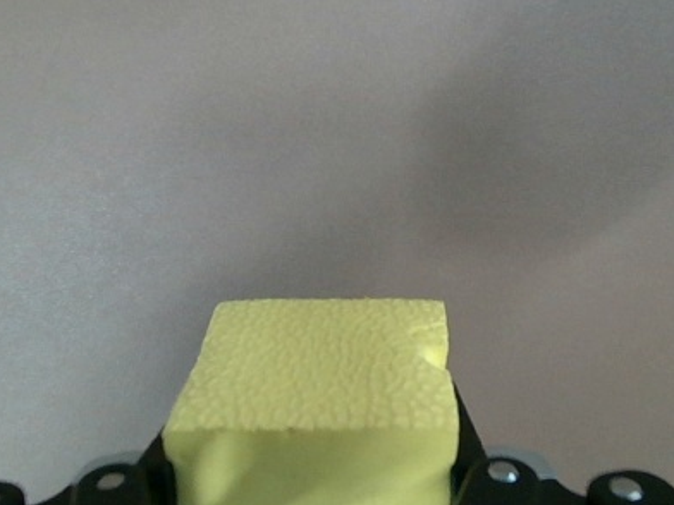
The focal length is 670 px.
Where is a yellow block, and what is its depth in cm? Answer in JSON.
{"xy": [313, 433], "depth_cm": 11.7}
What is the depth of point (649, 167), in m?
0.267
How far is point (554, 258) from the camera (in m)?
0.278
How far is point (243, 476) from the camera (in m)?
0.119
